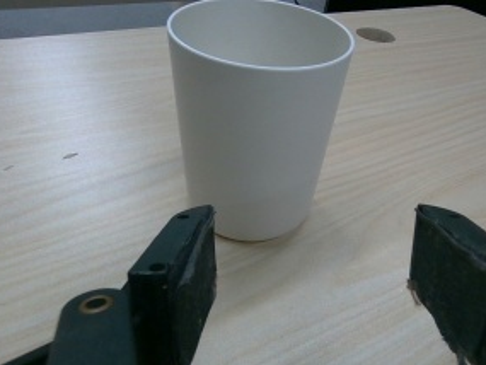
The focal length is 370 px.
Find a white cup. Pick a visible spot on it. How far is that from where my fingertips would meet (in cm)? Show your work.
Where the fingertips would meet: at (316, 229), depth ~ 11.4 cm
White cup: at (261, 53), depth ~ 18.7 cm
Forward = object depth - fingertip depth = 18.7 - 11.4 = 7.3 cm
Right of the fingertips ~ -2.1 cm
Down from the fingertips ~ -8.4 cm
Distance = sqrt(forward**2 + right**2 + down**2) = sqrt(7.3**2 + (-2.1)**2 + (-8.4)**2) = 11.3 cm
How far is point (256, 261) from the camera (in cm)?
18.6
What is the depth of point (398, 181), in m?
0.245
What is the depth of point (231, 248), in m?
0.191
